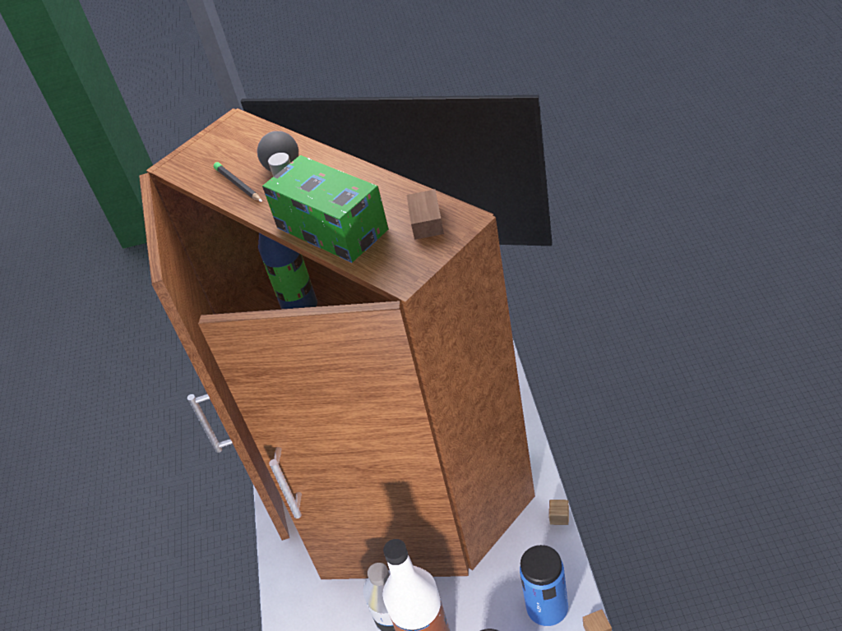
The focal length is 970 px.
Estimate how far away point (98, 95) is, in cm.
325.6
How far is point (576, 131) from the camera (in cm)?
362.4
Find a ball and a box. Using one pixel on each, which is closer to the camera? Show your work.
Ball: at (276, 146), depth ≈ 128.8 cm
Box: at (326, 208), depth ≈ 114.4 cm
Comparison: 114.4 < 128.8
Answer: box
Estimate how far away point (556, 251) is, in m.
3.19
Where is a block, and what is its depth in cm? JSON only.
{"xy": [424, 214], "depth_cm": 117.8}
